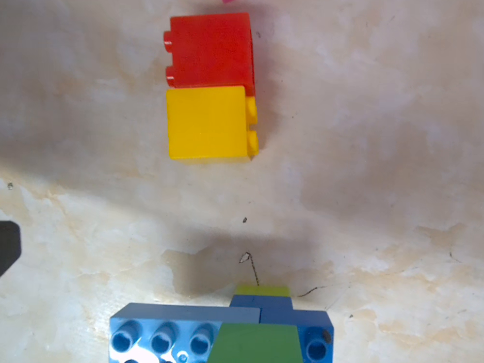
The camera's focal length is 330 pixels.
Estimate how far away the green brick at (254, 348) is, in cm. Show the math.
Actual size ≈ 3.1 cm
Edges: (212, 347), (300, 351)
Apparent size = √((300 - 212)² + (351 - 347)²) = 88 px
Distance = focal length · actual size / apparent size = 330 · 3.1 / 88 = 11.6 cm
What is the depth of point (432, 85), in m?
0.190
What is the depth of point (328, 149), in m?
0.192
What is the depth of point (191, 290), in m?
0.196
